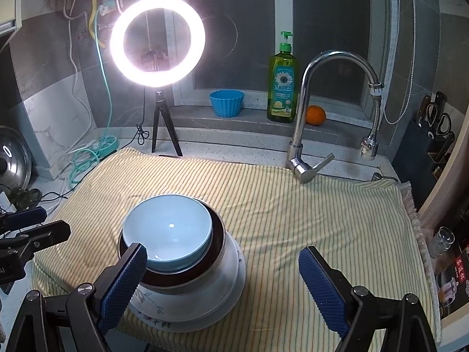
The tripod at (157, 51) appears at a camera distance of 18.4in.
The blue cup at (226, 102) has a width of 3.9in.
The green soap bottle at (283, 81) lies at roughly 20.2in from the camera.
